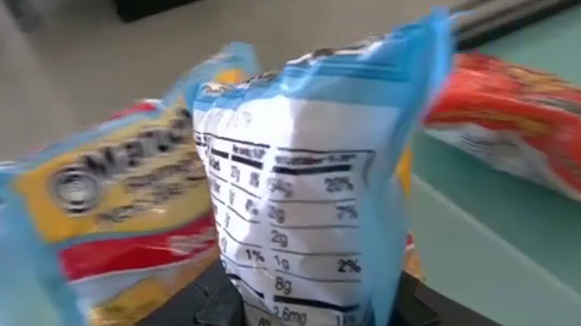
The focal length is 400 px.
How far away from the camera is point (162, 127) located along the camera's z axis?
175 millimetres

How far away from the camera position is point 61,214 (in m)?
0.161

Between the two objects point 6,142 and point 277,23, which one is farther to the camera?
point 277,23

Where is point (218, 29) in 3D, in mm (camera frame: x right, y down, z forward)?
(-393, -716, 2132)

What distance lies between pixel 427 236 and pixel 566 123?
0.085 metres

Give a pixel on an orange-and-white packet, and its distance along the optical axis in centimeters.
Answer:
[536,121], 20.9 centimeters

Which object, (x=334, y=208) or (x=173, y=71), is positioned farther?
(x=173, y=71)

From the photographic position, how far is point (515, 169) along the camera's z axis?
23.8 centimetres

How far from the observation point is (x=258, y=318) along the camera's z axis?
0.223 ft

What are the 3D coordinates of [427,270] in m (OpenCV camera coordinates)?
(0.071, 0.056, 0.211)

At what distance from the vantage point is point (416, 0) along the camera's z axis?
2.158 meters

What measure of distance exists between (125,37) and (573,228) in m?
2.353

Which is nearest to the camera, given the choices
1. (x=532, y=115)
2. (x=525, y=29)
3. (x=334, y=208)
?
(x=334, y=208)

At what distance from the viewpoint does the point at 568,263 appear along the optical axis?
0.210m

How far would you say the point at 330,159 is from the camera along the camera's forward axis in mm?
61

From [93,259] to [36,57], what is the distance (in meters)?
2.454

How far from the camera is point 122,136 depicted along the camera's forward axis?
0.552 feet

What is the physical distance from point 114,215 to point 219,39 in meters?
2.030
